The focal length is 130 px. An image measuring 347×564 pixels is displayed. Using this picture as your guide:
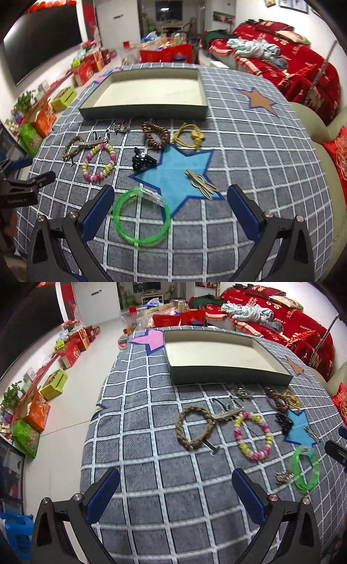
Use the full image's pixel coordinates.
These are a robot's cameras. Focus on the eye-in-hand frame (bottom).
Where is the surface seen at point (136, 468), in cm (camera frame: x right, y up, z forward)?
(-4.5, -4.4, 14.7)

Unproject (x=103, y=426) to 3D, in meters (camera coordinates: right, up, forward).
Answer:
(-0.105, 0.006, 0.177)

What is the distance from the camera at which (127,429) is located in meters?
0.173

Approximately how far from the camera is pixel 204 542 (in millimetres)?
102

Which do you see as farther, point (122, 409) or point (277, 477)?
point (122, 409)

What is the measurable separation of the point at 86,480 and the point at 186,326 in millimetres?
544

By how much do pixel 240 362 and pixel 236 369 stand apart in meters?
0.099

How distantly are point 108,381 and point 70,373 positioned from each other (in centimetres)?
180.2

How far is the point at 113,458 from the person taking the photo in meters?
0.153

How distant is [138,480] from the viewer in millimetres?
140

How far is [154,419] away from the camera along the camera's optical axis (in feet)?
0.594

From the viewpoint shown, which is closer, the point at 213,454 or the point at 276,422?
the point at 213,454

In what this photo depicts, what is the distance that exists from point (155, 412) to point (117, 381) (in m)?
0.118

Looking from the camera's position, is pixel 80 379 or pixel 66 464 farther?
pixel 80 379

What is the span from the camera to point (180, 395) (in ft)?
0.659

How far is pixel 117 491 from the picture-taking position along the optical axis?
5.22 inches

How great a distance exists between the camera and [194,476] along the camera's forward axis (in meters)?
0.142
